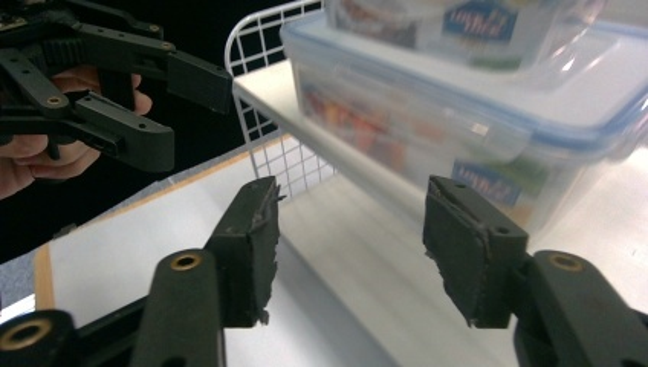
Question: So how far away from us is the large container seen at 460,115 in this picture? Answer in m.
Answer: 0.134 meters

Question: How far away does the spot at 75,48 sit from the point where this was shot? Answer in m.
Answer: 0.178 meters

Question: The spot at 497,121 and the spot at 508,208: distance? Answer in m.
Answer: 0.039 meters

